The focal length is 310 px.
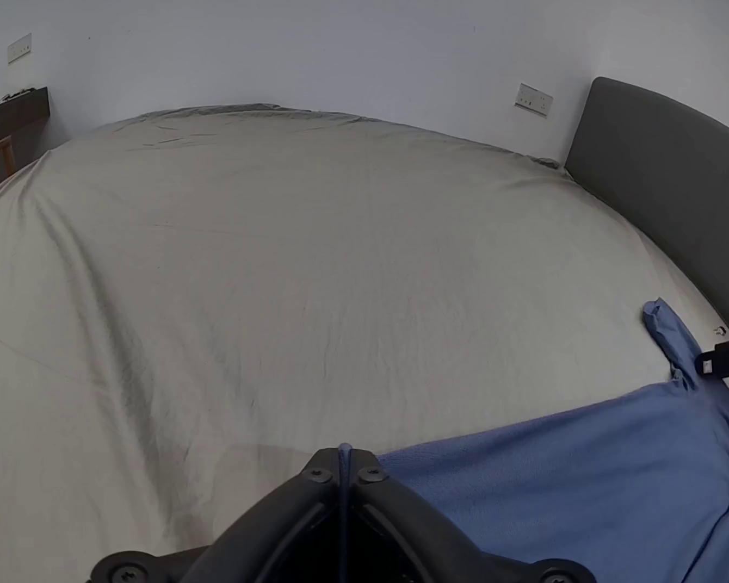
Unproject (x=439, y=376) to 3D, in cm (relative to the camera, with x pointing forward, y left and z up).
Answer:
(20.8, -5.4, -5.9)

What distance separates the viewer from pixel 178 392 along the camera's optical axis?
0.159 m

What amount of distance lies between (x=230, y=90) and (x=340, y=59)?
0.393 metres

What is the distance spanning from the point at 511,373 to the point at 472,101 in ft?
3.833

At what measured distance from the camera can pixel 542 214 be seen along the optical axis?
1.826 ft

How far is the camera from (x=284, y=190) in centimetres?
40.5

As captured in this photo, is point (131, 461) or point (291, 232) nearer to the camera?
point (131, 461)

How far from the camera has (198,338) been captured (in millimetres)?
194

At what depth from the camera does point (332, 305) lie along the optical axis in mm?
243

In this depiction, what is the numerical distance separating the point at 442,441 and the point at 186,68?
1.267 metres

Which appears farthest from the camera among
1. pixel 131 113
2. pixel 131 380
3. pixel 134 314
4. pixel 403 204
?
pixel 131 113

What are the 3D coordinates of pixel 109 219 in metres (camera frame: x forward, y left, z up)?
(0.295, 0.316, 0.098)

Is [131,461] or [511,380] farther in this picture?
[511,380]

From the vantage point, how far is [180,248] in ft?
0.882

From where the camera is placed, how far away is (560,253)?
0.423m

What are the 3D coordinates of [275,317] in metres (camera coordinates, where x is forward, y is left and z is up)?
(0.223, 0.067, -0.019)

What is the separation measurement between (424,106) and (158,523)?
126.8 centimetres

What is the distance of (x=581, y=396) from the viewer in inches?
8.43

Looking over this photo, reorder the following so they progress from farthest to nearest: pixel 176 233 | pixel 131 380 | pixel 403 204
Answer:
pixel 403 204
pixel 176 233
pixel 131 380

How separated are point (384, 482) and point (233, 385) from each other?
0.419 feet

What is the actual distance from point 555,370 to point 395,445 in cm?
16.5

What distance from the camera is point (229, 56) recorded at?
79.9 centimetres

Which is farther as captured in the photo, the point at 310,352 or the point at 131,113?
the point at 131,113
